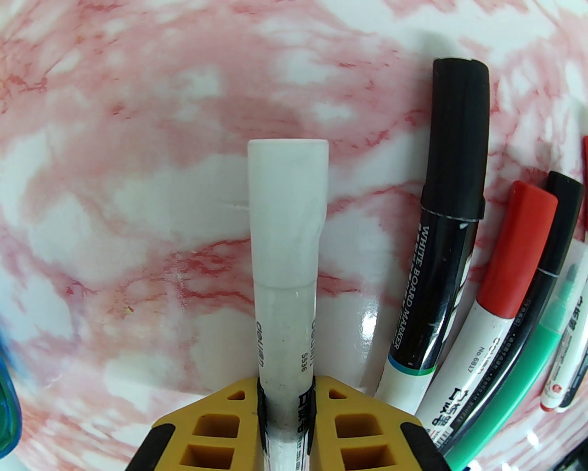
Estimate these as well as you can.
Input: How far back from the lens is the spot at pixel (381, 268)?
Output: Approximately 3.1 inches.
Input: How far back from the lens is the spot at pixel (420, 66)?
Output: Approximately 2.5 inches.
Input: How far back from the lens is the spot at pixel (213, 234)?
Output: Approximately 3.0 inches.
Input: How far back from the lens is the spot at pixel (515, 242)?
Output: Approximately 2.6 inches.
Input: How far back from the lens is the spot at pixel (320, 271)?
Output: Approximately 3.1 inches.
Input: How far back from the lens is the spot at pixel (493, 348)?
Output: Approximately 2.9 inches.
